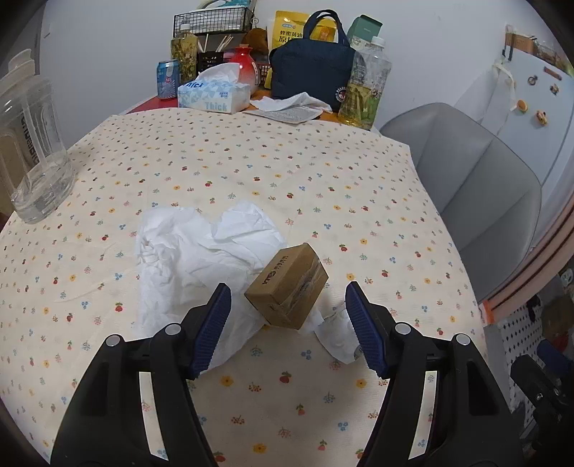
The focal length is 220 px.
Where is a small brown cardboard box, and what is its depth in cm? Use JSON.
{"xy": [290, 284], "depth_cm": 12.0}
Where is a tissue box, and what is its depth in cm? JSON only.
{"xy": [216, 95], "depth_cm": 34.9}
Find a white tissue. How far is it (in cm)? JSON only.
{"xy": [268, 104], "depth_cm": 45.4}
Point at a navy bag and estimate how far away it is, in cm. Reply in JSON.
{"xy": [307, 65], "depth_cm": 41.9}
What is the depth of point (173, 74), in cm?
41.1
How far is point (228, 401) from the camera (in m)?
0.100
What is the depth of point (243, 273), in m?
0.145
